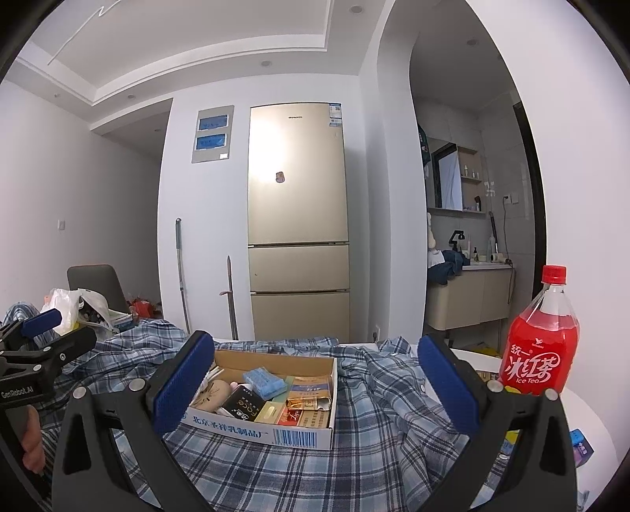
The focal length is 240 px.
Operator: Range to the point at (320, 134) (meters)? A rough figure will do. Tell me briefly.
Robot: I'd estimate 1.19 m.
Operator: I need to know which is nearer the camera, the point at (138, 96) or the point at (242, 445). Tell me briefly.
Robot: Looks like the point at (242, 445).
Operator: need distance the point at (242, 445) to the point at (138, 96)
I need it in meters. A rough figure will do. Tell me briefly.
Robot: Roughly 2.77 m in a straight line.
Operator: Is the point at (310, 372) more distant from the camera than 0.58 m? True or false?
Robot: False.
